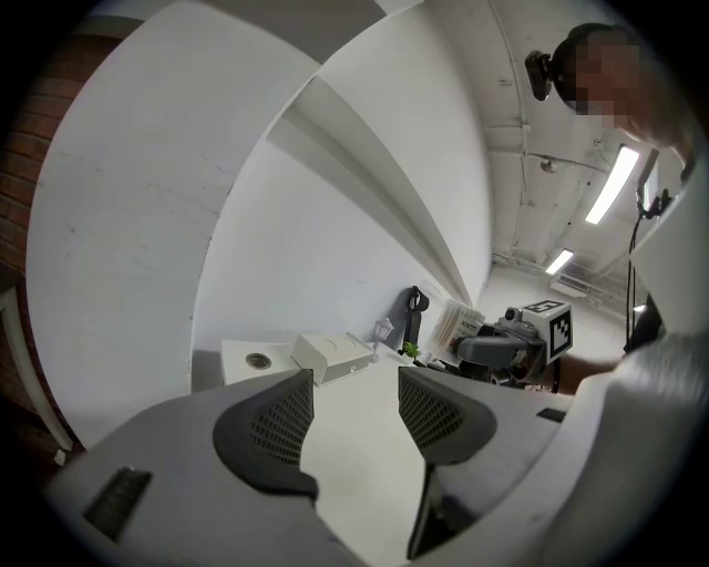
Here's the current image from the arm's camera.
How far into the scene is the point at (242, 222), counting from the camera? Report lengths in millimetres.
roughly 402 millimetres
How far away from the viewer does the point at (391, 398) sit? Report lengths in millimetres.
roughly 466 millimetres
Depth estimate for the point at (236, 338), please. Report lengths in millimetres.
roughly 479 millimetres
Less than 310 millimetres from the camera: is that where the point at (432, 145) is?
no
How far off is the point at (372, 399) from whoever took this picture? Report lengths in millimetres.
roughly 432 millimetres
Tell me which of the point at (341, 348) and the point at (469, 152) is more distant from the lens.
the point at (469, 152)
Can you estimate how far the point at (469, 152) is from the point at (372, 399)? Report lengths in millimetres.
roughly 1707 millimetres
